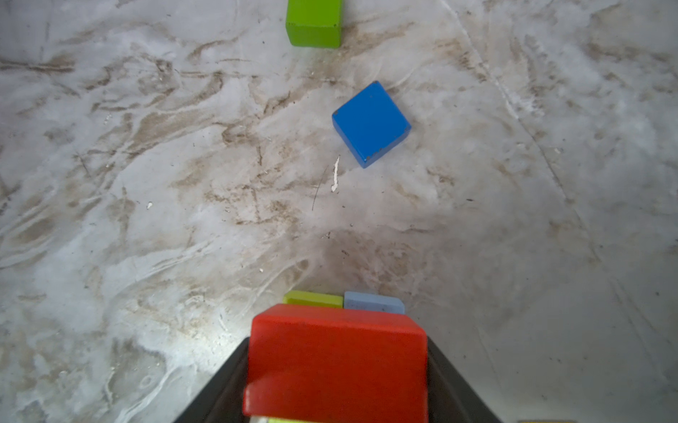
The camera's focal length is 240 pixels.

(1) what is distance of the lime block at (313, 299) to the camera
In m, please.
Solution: Around 0.123 metres
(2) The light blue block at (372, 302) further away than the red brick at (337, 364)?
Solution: Yes
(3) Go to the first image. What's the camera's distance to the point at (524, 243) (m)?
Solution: Around 0.129 metres
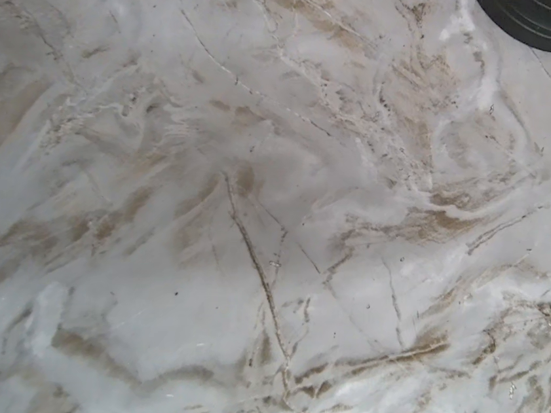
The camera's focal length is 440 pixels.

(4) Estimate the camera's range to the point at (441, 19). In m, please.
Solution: Around 0.255 metres
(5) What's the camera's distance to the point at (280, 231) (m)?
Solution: Around 0.231 metres
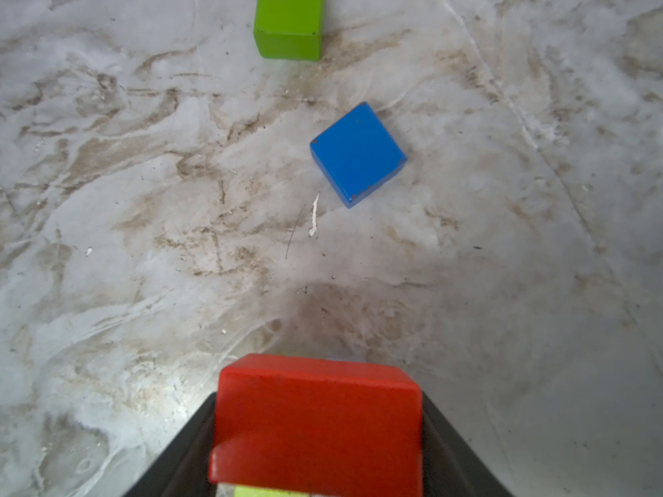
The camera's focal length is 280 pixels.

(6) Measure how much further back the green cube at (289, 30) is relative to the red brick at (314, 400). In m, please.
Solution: Around 0.040 metres
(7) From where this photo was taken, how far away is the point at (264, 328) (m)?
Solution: Around 0.126 metres
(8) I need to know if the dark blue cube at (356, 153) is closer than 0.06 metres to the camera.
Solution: No
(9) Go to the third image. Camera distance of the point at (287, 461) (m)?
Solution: Around 0.078 metres
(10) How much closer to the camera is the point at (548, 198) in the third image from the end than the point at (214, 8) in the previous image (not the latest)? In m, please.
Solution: 0.129 metres
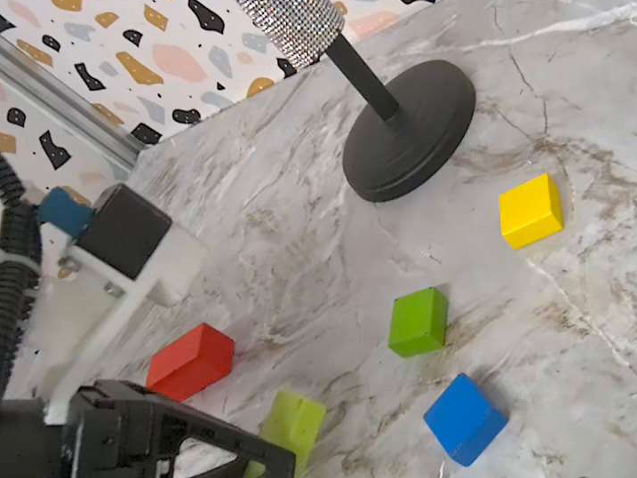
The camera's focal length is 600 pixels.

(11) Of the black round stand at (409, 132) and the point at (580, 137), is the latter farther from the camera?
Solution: No
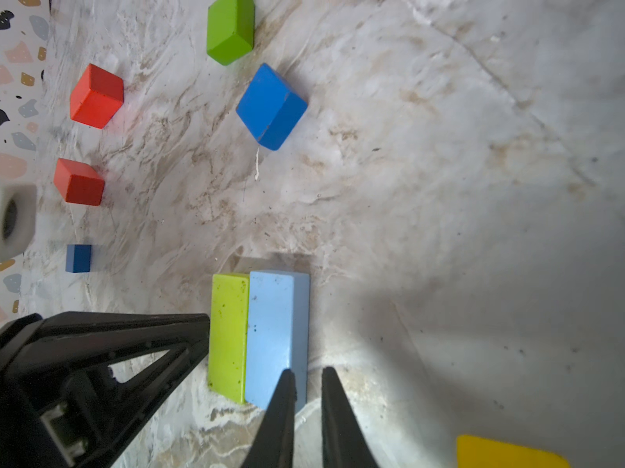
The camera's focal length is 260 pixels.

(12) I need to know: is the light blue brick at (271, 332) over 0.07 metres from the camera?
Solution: Yes
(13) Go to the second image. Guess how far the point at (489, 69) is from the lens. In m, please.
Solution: Around 0.248 metres
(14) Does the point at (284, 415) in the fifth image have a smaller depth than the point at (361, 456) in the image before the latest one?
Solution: Yes
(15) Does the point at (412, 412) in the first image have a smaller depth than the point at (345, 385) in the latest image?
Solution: Yes
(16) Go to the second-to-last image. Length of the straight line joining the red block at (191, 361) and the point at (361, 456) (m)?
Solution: Around 0.173 metres
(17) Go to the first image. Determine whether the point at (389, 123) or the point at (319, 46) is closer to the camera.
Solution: The point at (389, 123)
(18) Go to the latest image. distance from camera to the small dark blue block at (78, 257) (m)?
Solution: Around 0.293 metres
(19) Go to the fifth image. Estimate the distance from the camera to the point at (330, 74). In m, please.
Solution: Around 0.133 metres
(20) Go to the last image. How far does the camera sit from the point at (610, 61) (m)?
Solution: Around 0.079 metres
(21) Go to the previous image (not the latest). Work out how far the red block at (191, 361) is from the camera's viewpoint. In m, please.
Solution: Around 0.454 metres
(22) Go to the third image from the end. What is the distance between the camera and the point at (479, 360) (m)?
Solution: Around 0.125 metres
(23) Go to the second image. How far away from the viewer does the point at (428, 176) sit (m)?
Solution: Around 0.234 metres
